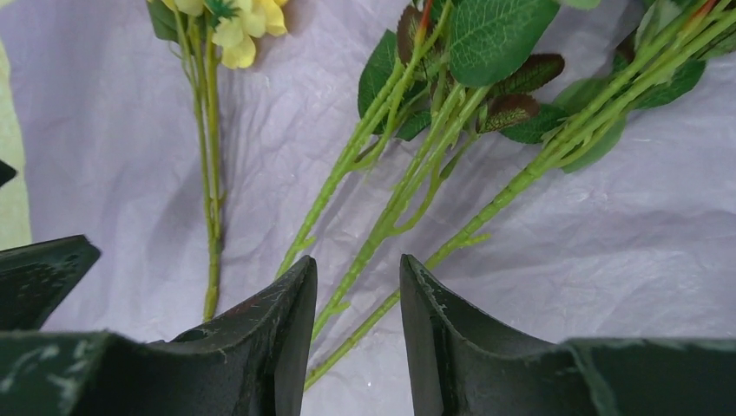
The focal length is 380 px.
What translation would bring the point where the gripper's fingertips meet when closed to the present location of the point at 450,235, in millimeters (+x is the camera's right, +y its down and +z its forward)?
(45, -8, 41)

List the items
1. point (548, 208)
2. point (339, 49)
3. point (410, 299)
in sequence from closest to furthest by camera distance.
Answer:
point (410, 299) → point (548, 208) → point (339, 49)

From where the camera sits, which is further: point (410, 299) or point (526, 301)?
point (526, 301)

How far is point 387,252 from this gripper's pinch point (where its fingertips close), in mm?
54

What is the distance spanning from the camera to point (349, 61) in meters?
0.202

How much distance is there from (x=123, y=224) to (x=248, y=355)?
259mm

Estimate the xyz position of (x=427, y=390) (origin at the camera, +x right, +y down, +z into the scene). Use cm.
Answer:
(1.3, 4.1, 8.5)

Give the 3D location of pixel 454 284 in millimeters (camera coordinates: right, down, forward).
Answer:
(43, 37, 189)

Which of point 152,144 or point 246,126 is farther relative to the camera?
point 152,144

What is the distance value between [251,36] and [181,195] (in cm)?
11.1

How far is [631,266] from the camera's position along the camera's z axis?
161 mm

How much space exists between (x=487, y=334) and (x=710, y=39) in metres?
0.142

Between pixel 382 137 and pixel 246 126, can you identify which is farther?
pixel 246 126

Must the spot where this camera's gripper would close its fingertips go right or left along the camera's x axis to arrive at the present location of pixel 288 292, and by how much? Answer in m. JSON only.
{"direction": "left", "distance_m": 0.017}

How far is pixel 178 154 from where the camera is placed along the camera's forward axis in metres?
0.247

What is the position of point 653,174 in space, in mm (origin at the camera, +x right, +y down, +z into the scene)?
(121, -15, 158)

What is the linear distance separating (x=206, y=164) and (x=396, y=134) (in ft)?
0.385

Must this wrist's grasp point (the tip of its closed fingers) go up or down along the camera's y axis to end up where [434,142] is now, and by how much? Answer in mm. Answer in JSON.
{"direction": "up", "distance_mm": 48}

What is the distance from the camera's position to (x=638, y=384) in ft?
0.102

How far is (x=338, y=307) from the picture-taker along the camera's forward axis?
19.7 centimetres

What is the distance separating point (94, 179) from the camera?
0.276m

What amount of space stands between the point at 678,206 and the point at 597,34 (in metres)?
0.082

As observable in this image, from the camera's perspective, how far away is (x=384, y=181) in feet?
0.656

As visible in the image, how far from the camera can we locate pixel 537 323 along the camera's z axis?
176 millimetres

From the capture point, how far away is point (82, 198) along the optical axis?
28.1 centimetres

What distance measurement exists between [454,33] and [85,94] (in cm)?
27.8

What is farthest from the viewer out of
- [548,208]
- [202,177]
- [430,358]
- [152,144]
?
[152,144]
